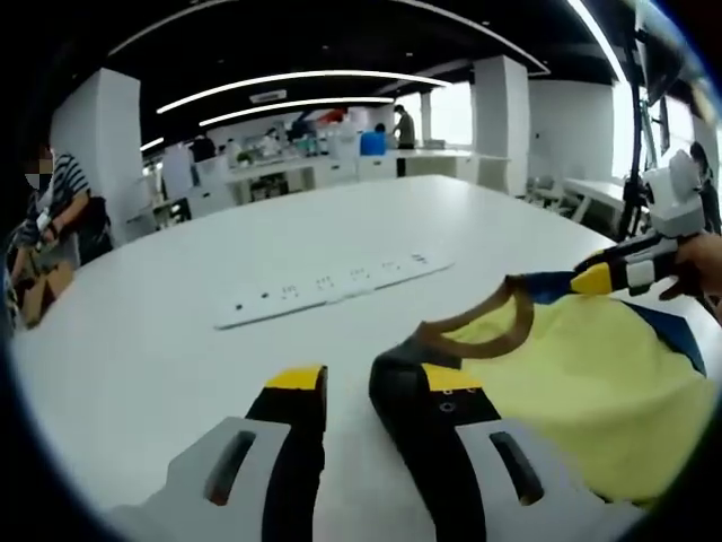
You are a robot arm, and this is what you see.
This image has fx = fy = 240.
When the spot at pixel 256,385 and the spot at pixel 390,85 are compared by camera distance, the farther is the spot at pixel 390,85.
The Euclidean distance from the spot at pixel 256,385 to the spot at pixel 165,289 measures 0.290 meters.
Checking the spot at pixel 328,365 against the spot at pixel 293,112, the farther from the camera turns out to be the spot at pixel 293,112.
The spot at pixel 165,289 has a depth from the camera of 0.290 meters.
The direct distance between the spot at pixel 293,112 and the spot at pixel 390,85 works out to 2.413 meters.
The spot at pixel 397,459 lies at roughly 0.110 meters from the camera.
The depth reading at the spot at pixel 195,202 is 1.597 meters.
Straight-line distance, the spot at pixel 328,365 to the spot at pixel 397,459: 0.093 meters.
